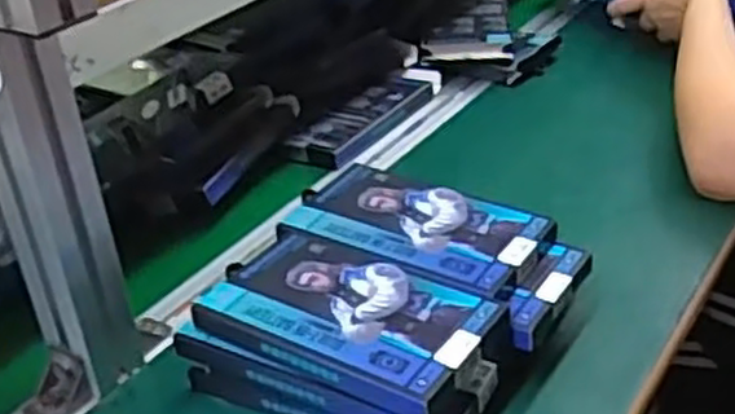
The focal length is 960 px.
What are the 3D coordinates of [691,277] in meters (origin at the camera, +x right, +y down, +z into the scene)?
(0.239, 0.052, 0.688)

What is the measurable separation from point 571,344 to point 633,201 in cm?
21.3

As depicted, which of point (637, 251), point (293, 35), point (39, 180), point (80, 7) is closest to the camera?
point (80, 7)

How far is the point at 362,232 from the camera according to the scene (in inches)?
24.99

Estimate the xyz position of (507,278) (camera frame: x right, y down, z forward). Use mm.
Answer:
(89, 45, 594)

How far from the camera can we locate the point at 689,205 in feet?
2.566

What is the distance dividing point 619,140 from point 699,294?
10.12 inches

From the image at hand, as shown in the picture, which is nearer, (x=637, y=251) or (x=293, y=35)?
(x=637, y=251)

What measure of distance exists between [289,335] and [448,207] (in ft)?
0.526

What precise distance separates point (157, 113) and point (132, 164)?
0.075 m

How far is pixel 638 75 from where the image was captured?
3.276 feet

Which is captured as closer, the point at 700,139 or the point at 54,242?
the point at 54,242

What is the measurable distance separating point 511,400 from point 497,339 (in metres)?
0.044

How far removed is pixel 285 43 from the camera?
3.120ft

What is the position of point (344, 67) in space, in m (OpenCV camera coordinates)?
(-0.021, -0.139, 0.957)

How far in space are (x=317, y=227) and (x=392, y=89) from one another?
32.9 centimetres

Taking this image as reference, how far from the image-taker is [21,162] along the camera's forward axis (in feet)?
1.777

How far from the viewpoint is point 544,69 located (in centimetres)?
99.3

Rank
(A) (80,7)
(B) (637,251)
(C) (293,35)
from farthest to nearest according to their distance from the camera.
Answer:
1. (C) (293,35)
2. (B) (637,251)
3. (A) (80,7)

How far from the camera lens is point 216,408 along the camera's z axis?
60.4 cm

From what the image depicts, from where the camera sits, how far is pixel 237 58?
908 mm

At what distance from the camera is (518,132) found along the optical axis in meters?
0.891
